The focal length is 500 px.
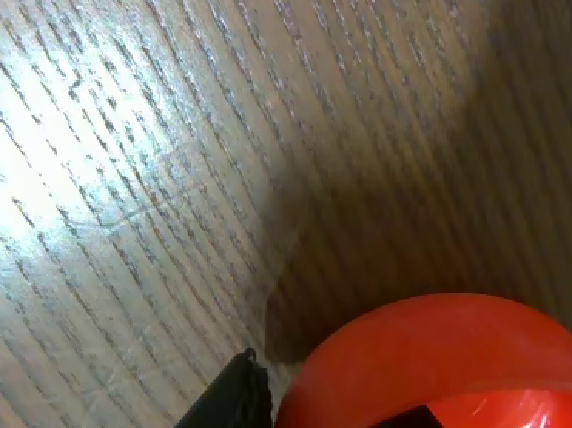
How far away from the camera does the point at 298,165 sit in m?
0.089

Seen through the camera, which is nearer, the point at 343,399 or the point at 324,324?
the point at 343,399

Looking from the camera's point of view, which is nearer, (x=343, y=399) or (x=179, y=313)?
(x=343, y=399)

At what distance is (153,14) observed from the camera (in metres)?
0.081

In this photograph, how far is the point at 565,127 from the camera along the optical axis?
8.6 centimetres

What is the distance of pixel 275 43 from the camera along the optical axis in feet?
0.270

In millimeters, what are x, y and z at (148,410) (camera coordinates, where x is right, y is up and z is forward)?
(-29, -42, 109)

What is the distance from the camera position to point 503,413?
0.339 feet

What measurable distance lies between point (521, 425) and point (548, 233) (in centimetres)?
4.3

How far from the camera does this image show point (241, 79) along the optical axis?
8.4 centimetres

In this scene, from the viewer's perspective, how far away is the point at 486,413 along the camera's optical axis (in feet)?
0.339

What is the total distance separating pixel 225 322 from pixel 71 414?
4.1 cm

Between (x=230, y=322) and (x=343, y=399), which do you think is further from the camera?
(x=230, y=322)

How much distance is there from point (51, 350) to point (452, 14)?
0.099m

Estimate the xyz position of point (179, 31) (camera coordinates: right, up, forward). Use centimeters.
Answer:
(-1.7, 3.0, 8.2)

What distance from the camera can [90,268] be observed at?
0.097m

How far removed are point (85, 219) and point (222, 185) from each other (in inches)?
1.03

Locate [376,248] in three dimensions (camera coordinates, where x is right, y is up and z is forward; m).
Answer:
(0.017, -0.007, 0.095)

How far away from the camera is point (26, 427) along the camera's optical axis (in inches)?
4.37

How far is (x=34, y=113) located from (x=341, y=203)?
5.5cm

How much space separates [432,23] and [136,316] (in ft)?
0.253
